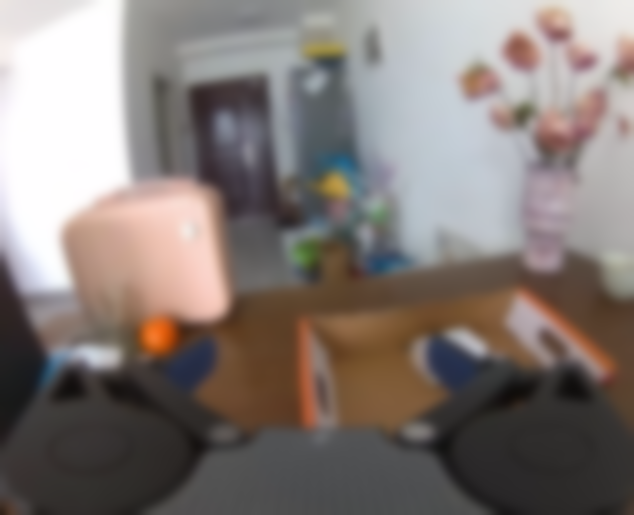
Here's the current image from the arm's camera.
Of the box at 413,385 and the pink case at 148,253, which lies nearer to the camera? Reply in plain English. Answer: The box is nearer the lens.
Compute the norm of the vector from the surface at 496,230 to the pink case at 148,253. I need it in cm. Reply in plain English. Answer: They're about 118.3 centimeters apart.
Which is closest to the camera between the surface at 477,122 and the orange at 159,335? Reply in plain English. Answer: Going with the orange at 159,335.
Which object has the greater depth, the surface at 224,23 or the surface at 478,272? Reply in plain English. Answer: The surface at 224,23, it's more distant.
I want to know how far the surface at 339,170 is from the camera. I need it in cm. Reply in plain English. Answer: 263.8 centimeters from the camera.
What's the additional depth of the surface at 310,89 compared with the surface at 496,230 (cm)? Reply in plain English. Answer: Looks like 168.2 centimeters.
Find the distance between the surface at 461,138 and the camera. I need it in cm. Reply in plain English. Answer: 129.6 centimeters, roughly.
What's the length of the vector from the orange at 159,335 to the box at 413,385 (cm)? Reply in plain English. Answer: Approximately 38.0 centimeters.
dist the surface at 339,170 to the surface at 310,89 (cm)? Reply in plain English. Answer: About 93.1 centimeters apart.
